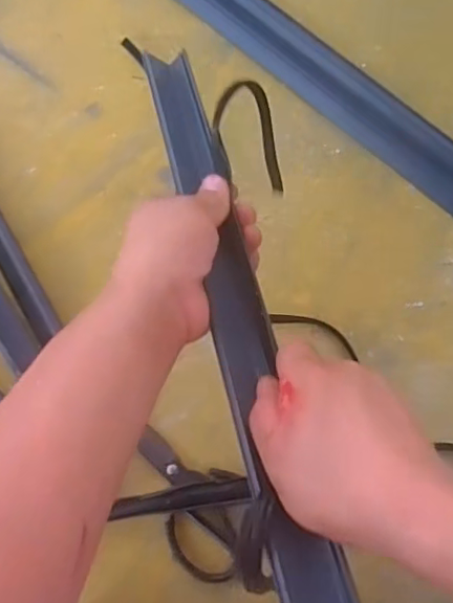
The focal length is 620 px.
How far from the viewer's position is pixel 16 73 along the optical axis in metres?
0.768

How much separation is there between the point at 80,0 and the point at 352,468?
69.9 cm

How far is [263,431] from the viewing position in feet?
1.079

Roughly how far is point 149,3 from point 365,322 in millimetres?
469

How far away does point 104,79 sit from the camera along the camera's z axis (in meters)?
0.749

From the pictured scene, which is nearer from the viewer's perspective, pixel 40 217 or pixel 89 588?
pixel 89 588

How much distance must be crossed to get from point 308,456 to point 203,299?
0.388 feet

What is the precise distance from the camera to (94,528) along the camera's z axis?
1.087 feet

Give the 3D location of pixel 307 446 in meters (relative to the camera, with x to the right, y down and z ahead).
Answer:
(0.039, 0.069, 0.303)

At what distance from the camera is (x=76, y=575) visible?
326 mm

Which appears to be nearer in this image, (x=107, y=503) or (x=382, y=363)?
(x=107, y=503)

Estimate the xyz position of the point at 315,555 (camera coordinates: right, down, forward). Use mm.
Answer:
(46, 128, 327)

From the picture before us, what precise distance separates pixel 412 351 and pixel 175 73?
39.4 cm

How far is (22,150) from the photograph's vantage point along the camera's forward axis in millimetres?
756

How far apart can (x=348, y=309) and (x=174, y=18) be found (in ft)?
1.352

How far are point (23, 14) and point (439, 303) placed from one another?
62.4 cm

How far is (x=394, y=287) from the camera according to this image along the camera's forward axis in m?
0.698

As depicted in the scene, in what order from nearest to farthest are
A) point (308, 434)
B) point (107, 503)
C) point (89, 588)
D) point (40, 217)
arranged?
point (308, 434)
point (107, 503)
point (89, 588)
point (40, 217)

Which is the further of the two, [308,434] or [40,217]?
[40,217]

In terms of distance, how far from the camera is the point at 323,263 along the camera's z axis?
70.4cm

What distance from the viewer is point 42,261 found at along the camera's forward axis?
0.743 m

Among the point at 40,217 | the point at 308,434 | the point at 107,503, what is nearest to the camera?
the point at 308,434

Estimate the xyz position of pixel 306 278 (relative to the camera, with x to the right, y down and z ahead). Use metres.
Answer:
(0.092, -0.026, 0.701)
